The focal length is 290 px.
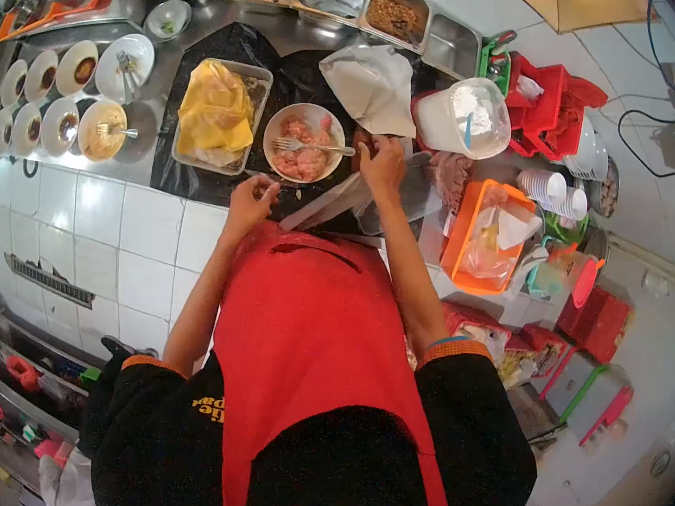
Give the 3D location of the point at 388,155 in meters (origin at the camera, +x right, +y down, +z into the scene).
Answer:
(0.103, -0.192, 0.538)

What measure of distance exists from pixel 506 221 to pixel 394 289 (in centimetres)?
36.2

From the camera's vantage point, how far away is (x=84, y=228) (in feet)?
4.080

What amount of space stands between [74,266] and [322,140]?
185.7 cm

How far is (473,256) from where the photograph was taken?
2.433ft

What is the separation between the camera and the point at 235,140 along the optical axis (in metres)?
0.521

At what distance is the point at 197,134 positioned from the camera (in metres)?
0.511

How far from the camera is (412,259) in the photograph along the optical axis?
492 mm

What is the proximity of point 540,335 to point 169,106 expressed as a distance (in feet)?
10.441

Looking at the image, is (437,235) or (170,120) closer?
(170,120)

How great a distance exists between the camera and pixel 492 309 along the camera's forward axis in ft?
7.043

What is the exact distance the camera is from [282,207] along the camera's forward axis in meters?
0.666

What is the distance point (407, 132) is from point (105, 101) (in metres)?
0.750

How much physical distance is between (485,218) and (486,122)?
0.238 metres

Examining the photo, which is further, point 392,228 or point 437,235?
point 437,235

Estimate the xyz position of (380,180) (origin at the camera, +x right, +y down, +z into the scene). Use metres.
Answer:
(0.084, -0.136, 0.529)

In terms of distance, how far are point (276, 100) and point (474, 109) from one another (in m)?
0.457

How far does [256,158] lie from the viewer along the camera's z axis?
1.941ft

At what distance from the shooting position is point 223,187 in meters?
0.596

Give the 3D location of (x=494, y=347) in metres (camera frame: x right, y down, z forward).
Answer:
(1.147, 0.674, 1.762)
